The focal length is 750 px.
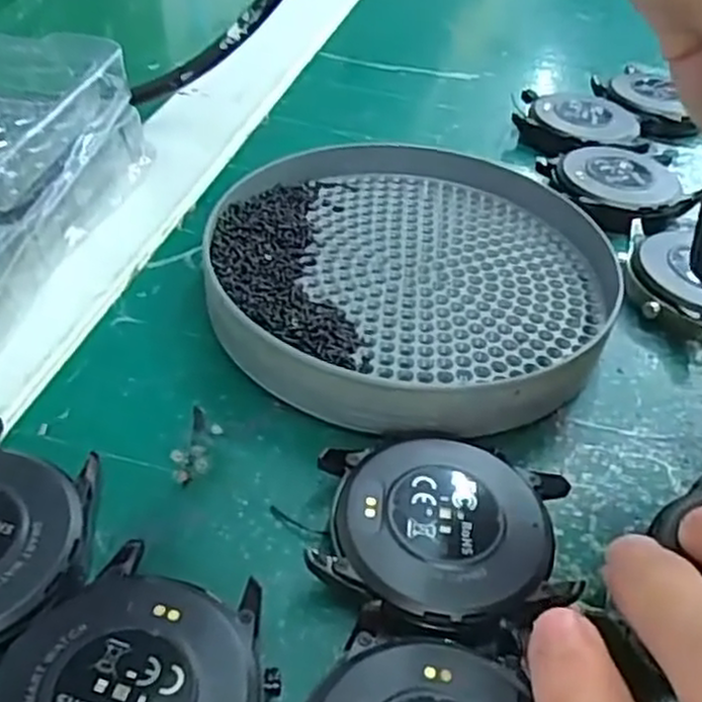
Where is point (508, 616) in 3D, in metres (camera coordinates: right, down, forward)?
(0.029, 0.049, 0.140)

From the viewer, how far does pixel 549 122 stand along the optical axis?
11.64 inches

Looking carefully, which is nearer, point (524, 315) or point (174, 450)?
point (174, 450)

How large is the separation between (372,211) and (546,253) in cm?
5.6

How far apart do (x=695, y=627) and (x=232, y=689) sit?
0.241 ft

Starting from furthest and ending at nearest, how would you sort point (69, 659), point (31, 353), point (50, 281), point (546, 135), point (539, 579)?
point (546, 135)
point (50, 281)
point (31, 353)
point (539, 579)
point (69, 659)

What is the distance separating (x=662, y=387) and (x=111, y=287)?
6.12 inches

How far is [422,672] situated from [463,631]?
12 mm

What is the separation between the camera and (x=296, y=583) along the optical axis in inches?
5.96

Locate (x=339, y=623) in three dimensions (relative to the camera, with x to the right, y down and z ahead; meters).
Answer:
(-0.002, 0.053, 0.146)

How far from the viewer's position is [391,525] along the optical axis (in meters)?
0.150

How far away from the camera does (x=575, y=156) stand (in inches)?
10.74

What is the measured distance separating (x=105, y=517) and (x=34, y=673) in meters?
0.039

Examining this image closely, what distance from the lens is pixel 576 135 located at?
289 millimetres

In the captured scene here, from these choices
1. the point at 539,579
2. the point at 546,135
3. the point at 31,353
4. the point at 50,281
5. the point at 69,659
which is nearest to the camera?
the point at 69,659

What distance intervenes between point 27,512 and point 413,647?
7.8 centimetres

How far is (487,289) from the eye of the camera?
0.705ft

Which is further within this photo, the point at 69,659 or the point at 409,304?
the point at 409,304

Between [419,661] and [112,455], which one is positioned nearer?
[419,661]

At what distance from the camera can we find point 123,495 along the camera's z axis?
6.46 inches

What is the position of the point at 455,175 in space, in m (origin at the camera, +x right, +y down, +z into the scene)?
(0.036, -0.060, 0.255)

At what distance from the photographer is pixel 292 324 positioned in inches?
7.42

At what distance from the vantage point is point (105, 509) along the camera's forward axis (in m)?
0.161
